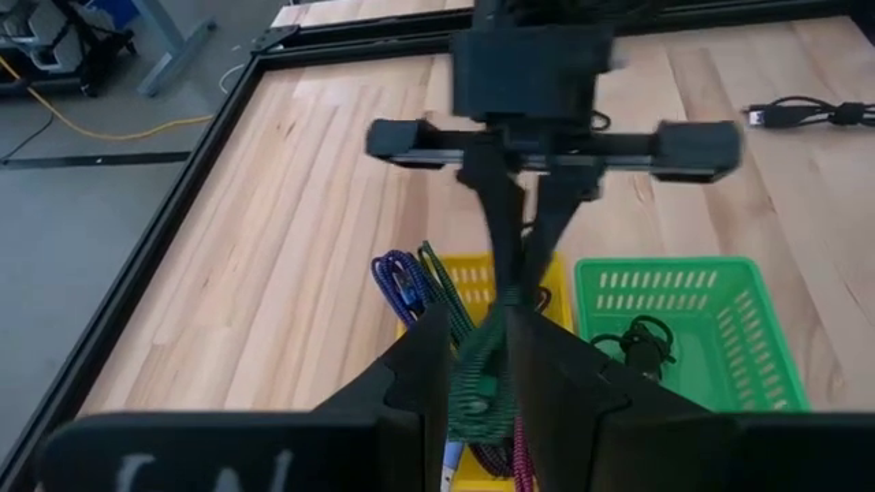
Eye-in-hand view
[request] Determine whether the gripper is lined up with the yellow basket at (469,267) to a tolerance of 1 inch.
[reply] No.
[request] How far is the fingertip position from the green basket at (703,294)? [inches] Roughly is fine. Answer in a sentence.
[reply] The distance from the fingertips to the green basket at (703,294) is 10 inches.
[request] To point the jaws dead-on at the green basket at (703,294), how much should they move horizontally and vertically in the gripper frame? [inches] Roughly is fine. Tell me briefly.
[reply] Go 7 inches right and 3 inches down.
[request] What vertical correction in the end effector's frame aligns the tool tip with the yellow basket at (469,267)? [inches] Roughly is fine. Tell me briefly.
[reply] You'd move 3 inches down.
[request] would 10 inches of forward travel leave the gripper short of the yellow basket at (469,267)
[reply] No.
